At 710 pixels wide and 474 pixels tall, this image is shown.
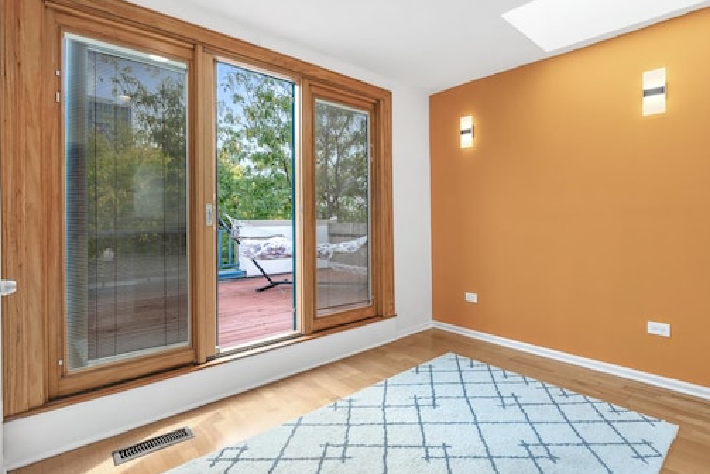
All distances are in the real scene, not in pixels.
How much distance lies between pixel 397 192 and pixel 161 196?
7.19 ft

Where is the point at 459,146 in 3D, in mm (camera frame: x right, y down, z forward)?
(1104, -956, 3969)

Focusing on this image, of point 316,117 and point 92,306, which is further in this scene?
point 316,117

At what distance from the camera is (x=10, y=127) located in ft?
6.76

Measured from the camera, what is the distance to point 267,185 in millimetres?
6700

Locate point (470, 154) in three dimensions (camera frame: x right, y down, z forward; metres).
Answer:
(1.19, -0.85, 3.86)

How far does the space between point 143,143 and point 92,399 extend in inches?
58.8

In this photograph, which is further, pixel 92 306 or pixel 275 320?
pixel 275 320

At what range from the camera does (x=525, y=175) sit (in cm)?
340

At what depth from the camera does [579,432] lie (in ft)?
7.01

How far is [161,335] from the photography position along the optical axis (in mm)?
2659

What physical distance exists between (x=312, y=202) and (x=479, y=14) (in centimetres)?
190

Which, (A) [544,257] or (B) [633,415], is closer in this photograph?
(B) [633,415]

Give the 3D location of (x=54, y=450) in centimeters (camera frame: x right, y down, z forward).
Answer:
(-153, 109, 222)

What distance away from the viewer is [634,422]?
87.0 inches

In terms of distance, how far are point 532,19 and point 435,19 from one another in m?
0.85

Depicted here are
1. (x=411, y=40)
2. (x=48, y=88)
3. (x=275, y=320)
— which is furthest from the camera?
(x=275, y=320)

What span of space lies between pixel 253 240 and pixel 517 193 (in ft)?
14.2

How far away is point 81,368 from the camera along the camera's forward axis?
237cm

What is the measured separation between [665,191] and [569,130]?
858 mm

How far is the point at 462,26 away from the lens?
2.72m

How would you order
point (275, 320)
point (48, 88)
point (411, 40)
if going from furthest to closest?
point (275, 320), point (411, 40), point (48, 88)

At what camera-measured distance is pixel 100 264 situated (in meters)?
2.43
